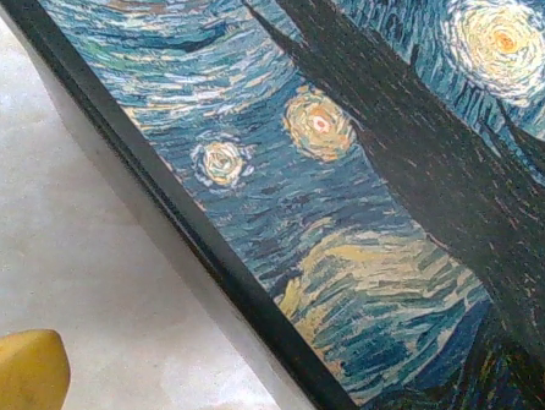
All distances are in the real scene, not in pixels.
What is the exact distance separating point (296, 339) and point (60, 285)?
10.1 cm

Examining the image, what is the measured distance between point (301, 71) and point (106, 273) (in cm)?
9.9

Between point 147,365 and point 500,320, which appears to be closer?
point 500,320

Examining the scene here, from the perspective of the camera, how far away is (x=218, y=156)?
0.09 metres

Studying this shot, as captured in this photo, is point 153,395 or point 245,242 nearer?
point 245,242

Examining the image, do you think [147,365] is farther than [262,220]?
Yes

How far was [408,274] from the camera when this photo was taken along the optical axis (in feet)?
0.31

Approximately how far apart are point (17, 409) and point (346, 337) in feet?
0.19

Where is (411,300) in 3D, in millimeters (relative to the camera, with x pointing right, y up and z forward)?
(27, -19, 94)

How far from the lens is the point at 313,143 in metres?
0.10

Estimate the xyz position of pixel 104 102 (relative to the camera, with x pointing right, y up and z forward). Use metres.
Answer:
(-0.031, 0.019, 0.091)

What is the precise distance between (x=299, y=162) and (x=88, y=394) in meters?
0.11

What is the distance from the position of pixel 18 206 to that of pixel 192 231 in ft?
0.33

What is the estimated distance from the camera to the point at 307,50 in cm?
10.3

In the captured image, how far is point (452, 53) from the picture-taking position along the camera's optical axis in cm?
11.1

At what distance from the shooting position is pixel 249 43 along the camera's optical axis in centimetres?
10.1

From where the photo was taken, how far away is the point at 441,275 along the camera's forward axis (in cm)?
9.7

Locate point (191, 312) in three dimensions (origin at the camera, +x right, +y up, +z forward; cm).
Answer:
(-2.7, -3.6, 16.4)

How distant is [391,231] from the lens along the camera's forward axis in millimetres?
97

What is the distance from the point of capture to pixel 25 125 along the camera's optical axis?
169mm

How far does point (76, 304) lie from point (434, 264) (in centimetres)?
11.5
